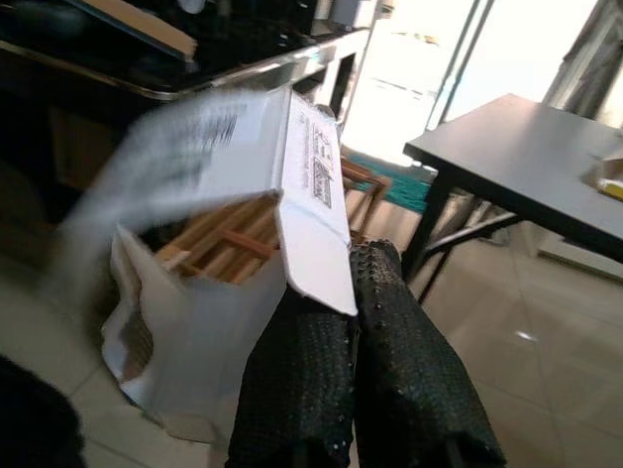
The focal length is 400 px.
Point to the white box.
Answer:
[291,165]

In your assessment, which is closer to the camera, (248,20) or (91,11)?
(91,11)

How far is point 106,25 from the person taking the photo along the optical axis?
19.18 inches

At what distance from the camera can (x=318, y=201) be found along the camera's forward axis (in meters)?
0.09

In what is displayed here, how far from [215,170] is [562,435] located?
43.63 inches

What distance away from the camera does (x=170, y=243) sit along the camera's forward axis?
1.832 ft

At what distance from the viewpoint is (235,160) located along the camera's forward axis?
0.09 metres

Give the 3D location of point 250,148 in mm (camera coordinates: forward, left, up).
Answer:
(92, 14, 20)

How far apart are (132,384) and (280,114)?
0.09 metres

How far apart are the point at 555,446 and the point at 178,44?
106.8 centimetres

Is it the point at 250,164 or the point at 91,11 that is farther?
the point at 91,11

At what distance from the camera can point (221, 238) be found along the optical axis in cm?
59.7

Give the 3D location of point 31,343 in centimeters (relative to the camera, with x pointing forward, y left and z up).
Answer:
(83.5, 58.6, -22.9)

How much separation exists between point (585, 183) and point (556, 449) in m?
0.70

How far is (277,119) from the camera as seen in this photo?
10.2 cm

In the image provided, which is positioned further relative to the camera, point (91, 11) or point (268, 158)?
point (91, 11)

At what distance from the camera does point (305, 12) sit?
833mm

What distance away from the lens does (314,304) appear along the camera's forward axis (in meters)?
0.06
